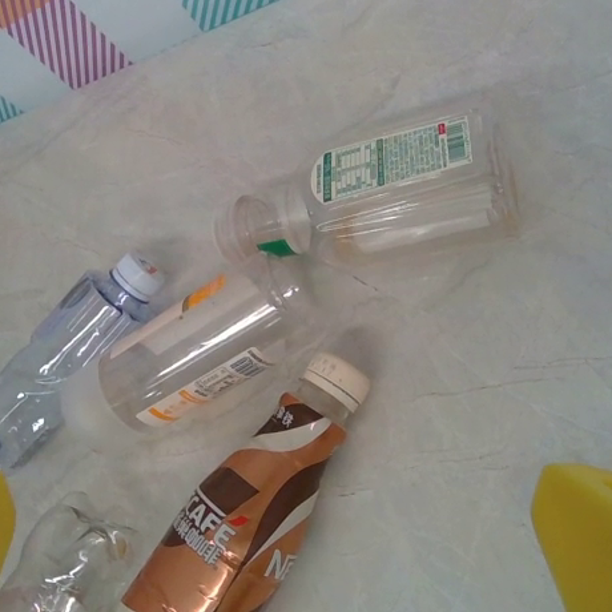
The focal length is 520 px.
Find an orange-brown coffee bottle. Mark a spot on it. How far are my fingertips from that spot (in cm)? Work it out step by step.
Where the fingertips would meet: pixel (270, 494), depth ≈ 9.3 cm
Orange-brown coffee bottle: pixel (225, 554), depth ≈ 22.6 cm
Forward = object depth - fingertip depth = 22.6 - 9.3 = 13.3 cm
Right of the fingertips ≈ -1.8 cm
Down from the fingertips ≈ 7.6 cm
Distance = √(forward² + right² + down²) = √(13.3² + (-1.8)² + 7.6²) = 15.4 cm
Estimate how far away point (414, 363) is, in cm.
26.6
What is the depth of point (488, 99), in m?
0.295
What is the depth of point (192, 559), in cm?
22.9
